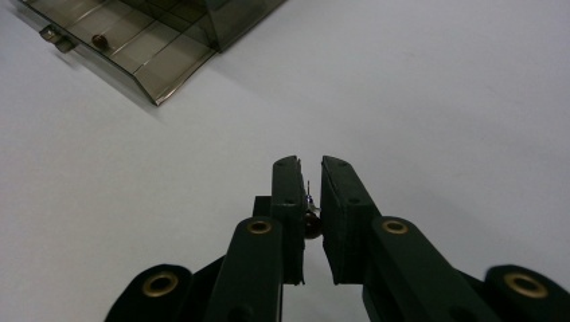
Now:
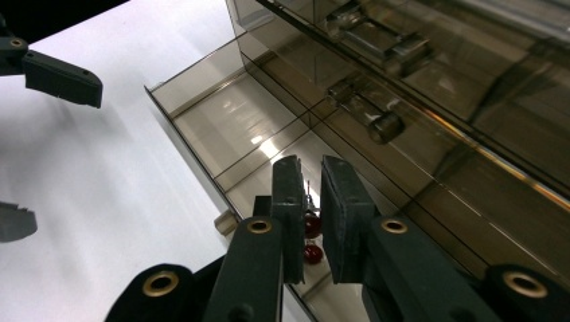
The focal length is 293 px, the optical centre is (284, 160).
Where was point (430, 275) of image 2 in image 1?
on the gripper
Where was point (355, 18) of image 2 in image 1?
out of view
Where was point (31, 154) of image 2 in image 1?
out of view
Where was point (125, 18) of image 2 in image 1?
out of view
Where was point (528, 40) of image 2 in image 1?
out of view
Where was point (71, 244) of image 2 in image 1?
out of view
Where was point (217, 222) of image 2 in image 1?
[41, 33]
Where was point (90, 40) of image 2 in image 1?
out of view
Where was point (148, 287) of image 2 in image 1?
on the gripper
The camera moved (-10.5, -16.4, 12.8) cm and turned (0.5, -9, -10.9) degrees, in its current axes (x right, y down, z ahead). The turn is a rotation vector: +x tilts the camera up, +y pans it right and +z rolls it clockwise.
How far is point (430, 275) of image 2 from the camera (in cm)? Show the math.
Match in image 1: it moves with the camera, so can't triangulate
Depth by eye ≈ 5.5 cm
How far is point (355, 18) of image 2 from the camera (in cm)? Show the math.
Match in image 1: out of view, so can't triangulate
Depth by eye ≈ 9.3 cm
